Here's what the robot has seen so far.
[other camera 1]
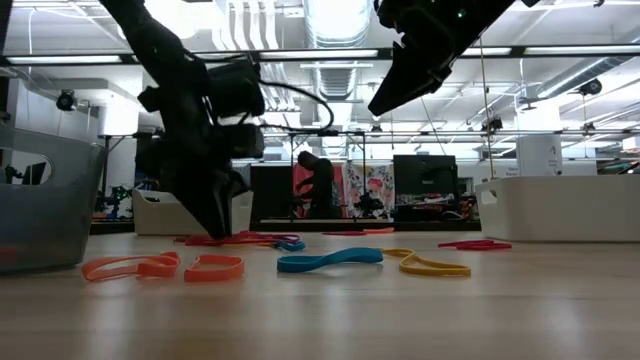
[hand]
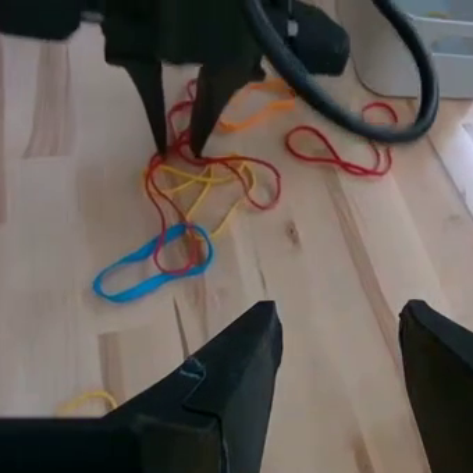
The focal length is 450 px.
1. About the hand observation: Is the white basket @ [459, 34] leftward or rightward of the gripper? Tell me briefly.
Right.
